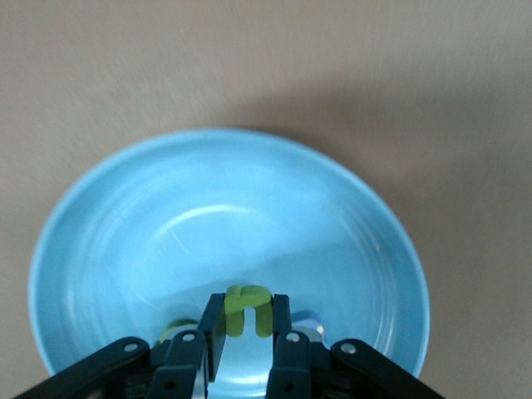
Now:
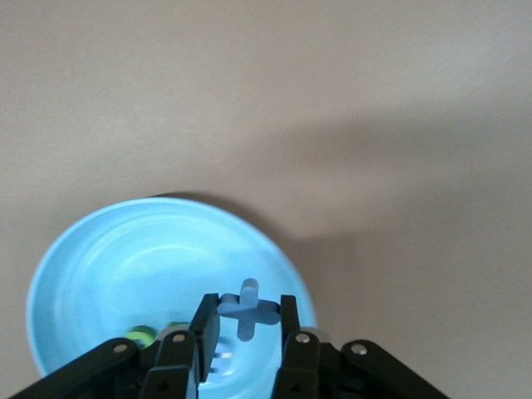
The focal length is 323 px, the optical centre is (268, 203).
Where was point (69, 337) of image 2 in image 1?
[91, 340]
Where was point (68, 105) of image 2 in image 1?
[50, 21]
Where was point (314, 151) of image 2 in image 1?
[408, 50]
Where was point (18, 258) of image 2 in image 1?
[15, 244]
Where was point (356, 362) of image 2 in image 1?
on the gripper
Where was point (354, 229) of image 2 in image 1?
[469, 162]
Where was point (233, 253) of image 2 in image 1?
[299, 210]
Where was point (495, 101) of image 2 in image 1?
out of view
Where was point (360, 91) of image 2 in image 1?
out of view
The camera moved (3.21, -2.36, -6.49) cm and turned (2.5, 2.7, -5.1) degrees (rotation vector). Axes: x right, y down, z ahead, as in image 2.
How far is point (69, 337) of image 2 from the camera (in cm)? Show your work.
In image 1: (91, 340)
Lens distortion: small
With the camera's turn undone = (91, 340) rotated by (-2.5, -2.7, 5.1) degrees = (54, 343)
Disparity in x = 54 - 69 = -15 px
Pixels from centre = 54 - 268 = -214 px
Depth = (focal length * move right - pixels from centre * move ahead) / disparity = (323 * 3.21 - (-214) * (-6.49)) / (-15) = (1036.83 - 1388.86) / (-15) = -352.03 / (-15) = 23.5 cm
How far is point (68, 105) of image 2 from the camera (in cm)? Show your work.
In image 1: (50, 21)
Lens distortion: small
With the camera's turn undone = (50, 21) rotated by (-2.5, -2.7, 5.1) degrees = (50, 14)
Disparity in y = 14 - 105 = -91 px
Pixels from centre = 14 - 203 = -189 px
Depth = (focal length * move down - pixels from centre * move ahead) / disparity = (323 * (-2.36) - (-189) * (-6.49)) / (-91) = (-762.28 - 1226.61) / (-91) = -1988.89 / (-91) = 21.9 cm
